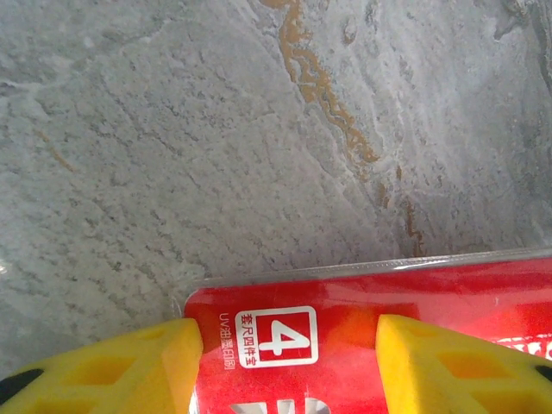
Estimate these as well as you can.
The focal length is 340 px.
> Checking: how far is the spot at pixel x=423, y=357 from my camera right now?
66 millimetres.
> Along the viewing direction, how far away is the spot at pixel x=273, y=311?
93 millimetres.
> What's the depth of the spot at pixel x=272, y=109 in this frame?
93 millimetres.
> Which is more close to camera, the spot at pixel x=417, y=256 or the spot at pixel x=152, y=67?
The spot at pixel x=152, y=67.
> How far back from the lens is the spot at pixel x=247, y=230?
97 millimetres.
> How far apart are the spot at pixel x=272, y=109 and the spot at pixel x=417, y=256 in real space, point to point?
76 millimetres.
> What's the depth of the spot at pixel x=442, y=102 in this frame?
115 millimetres.
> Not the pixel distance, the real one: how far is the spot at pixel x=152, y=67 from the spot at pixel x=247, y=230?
48 millimetres.
